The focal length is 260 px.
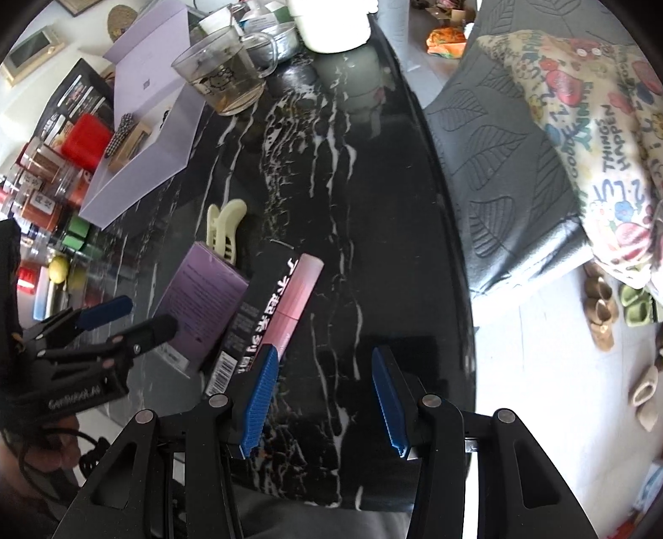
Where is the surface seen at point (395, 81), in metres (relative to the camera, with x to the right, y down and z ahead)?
(0.070, -0.204, 0.221)

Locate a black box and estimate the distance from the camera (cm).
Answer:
(262,315), 14.6 cm

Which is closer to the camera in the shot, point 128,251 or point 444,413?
point 444,413

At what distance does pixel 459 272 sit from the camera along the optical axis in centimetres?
15.0

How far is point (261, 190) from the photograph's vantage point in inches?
8.35

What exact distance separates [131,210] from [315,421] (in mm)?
365

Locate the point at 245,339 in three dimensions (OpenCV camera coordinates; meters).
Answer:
(-0.051, 0.041, 0.144)

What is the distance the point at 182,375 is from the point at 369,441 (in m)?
0.156

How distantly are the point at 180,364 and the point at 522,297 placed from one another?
0.375 meters

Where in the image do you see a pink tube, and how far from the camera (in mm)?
(294, 302), 156 mm

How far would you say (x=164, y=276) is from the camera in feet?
0.715

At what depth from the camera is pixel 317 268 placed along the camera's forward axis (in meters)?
0.164

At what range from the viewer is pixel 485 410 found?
2.208 feet

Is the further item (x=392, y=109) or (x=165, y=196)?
(x=165, y=196)

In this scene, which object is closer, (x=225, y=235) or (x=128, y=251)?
(x=225, y=235)

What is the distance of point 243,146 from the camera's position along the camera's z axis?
24.4cm

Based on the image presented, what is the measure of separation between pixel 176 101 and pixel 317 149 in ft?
0.777

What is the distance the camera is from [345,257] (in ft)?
0.560

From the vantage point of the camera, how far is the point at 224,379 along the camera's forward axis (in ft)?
0.452
